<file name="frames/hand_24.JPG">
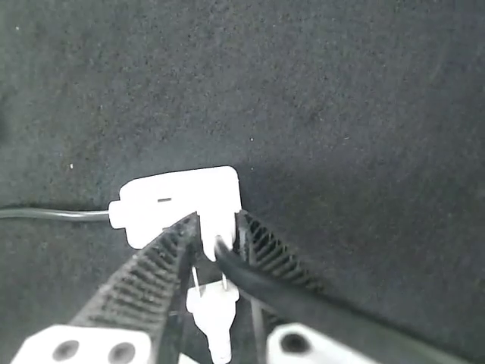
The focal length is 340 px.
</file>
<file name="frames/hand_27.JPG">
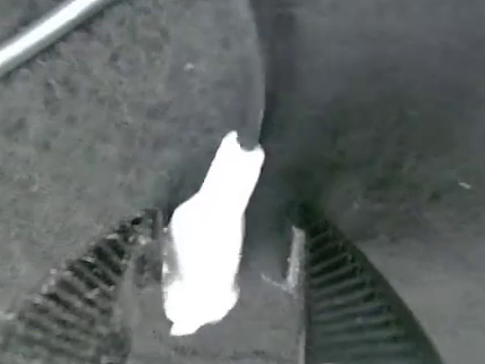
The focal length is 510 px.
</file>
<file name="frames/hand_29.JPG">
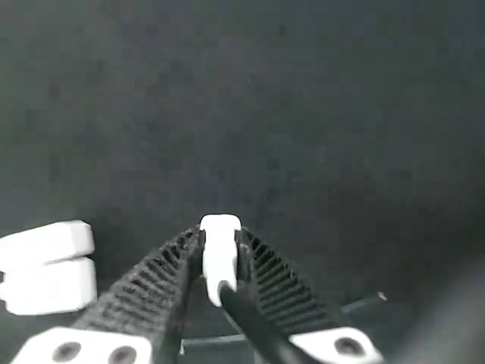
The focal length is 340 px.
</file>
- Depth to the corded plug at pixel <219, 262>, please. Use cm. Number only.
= 11.6
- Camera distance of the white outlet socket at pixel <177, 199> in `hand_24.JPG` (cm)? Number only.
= 13.7
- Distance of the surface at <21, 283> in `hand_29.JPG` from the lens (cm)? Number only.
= 20.9
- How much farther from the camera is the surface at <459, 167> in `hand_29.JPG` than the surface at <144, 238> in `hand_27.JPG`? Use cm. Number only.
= 9.6
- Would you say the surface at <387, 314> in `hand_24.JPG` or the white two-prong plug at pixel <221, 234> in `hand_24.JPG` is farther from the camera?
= surface at <387, 314> in `hand_24.JPG`
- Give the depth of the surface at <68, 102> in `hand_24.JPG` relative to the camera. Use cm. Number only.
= 15.4
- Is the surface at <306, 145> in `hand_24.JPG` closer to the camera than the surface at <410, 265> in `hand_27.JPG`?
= no
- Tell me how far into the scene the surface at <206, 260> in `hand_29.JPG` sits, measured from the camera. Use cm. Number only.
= 11.9
